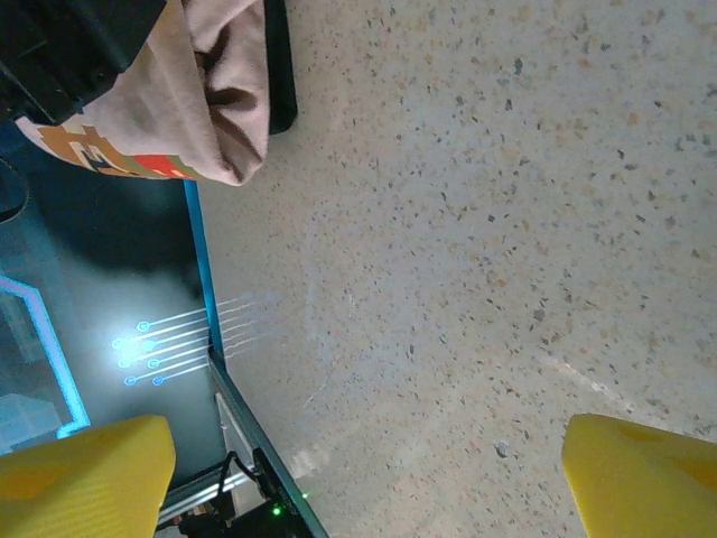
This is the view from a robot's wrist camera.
Seen from the camera, the cloth seen at (185, 114) lies at a depth of 22.2 centimeters.
The left/right gap between the gripper fingers and the cloth seen at (185, 114) measures 9.1 centimeters to the left.
